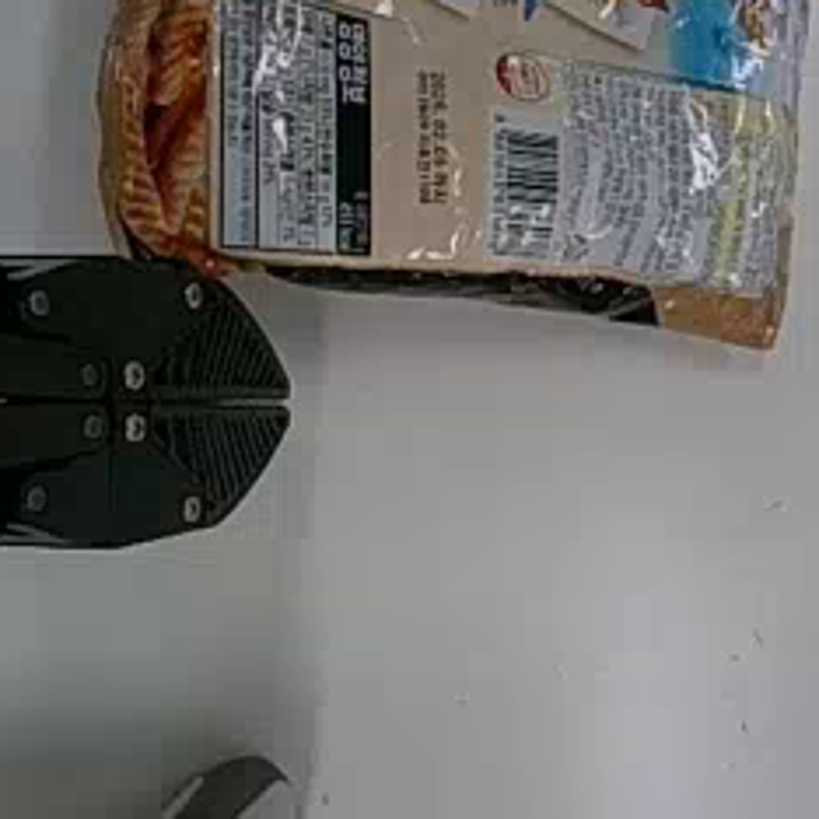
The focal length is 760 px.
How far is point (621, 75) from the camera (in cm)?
21.9
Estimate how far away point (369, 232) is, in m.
0.190
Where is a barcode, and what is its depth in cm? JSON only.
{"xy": [530, 159], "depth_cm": 20.7}
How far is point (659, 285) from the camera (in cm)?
23.4
